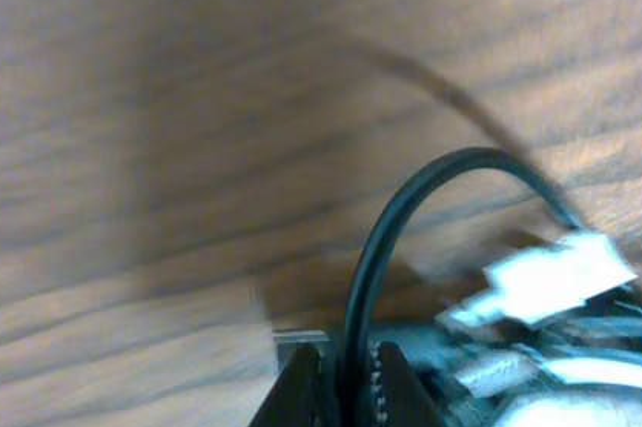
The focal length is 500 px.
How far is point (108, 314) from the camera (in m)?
0.131
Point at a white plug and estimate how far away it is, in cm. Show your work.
Pixel: (553, 275)
Opposite edges: (447, 317), (618, 252)
Size in pixels = sqrt((618 - 447)^2 + (317 - 252)^2) = 183 px
Physical size: about 4.9 cm
Distance = focal length * physical size / size in pixels = 500 * 4.9 / 183 = 13.4 cm
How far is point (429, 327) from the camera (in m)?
0.130
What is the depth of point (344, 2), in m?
0.128
